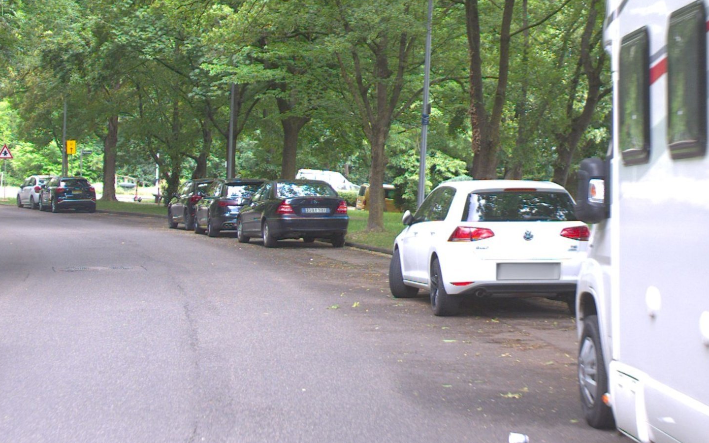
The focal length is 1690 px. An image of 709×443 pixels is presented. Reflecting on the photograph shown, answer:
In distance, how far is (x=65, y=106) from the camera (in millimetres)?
76648

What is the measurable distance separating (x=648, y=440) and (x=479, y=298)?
33.0 ft

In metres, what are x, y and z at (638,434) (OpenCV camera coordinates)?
(1.39, 1.03, 8.26)

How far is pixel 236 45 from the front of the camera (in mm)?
40515

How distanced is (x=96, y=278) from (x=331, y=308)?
21.7 ft

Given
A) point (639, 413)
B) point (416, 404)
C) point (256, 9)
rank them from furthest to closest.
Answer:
1. point (256, 9)
2. point (416, 404)
3. point (639, 413)

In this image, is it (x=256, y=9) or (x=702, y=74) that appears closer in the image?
(x=702, y=74)

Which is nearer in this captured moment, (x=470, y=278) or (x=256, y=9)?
(x=470, y=278)

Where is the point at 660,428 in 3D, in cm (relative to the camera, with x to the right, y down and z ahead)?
(143, 96, 790)

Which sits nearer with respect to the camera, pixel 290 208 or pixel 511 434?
pixel 511 434

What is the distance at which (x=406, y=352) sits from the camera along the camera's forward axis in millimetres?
14441

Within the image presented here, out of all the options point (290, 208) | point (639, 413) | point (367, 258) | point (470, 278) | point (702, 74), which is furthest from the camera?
point (290, 208)

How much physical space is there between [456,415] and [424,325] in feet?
20.5

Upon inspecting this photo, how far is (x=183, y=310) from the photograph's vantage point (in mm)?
18952

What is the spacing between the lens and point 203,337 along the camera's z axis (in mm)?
15648

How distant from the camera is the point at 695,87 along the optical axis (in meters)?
7.28

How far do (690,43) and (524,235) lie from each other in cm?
1051

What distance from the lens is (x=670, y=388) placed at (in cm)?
769

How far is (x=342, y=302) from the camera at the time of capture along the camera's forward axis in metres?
19.9

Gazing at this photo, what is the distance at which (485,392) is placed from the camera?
11.9m

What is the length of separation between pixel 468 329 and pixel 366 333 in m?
1.11

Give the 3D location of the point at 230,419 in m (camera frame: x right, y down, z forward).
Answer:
(-0.77, 1.21, 10.44)

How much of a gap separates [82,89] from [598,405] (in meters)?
66.8
